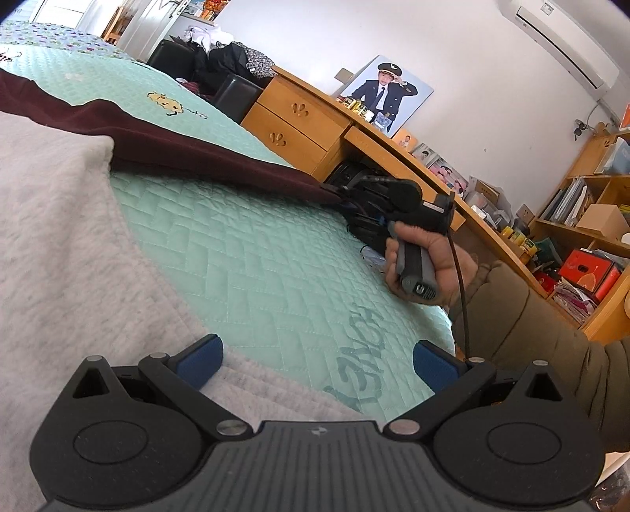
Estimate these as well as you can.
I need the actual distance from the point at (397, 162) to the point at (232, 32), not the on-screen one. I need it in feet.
5.9
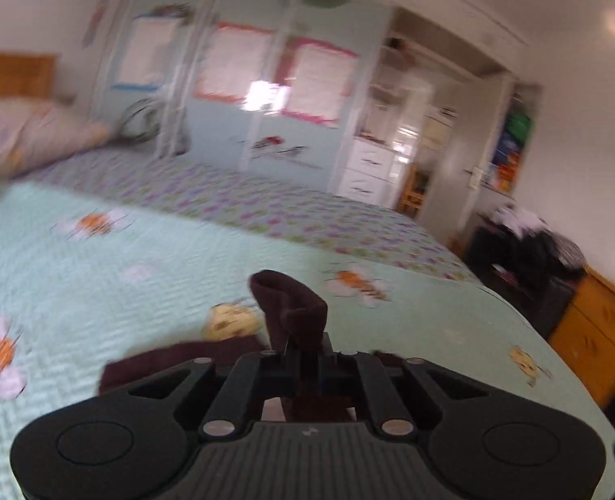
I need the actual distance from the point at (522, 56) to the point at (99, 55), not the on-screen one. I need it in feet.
12.0
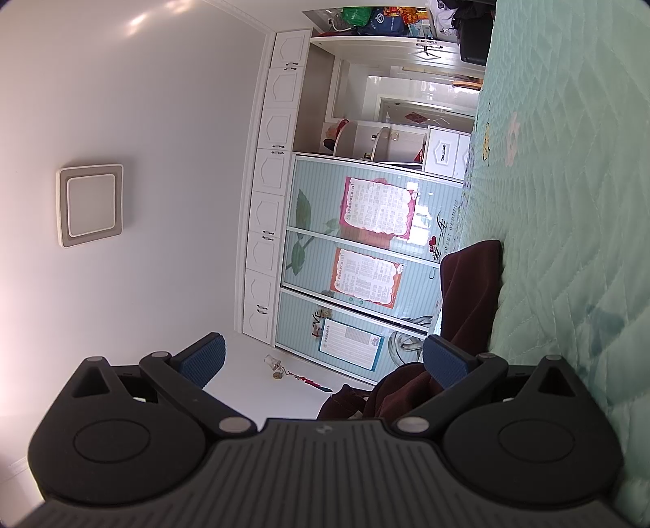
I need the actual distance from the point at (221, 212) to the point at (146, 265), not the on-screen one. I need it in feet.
3.1
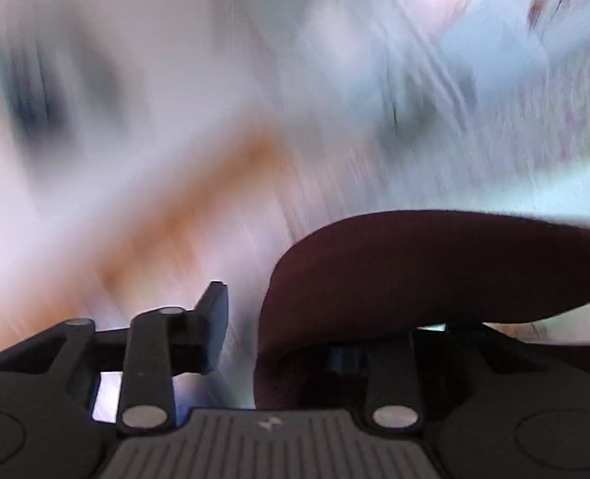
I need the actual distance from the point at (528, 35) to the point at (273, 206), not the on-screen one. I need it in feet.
5.5
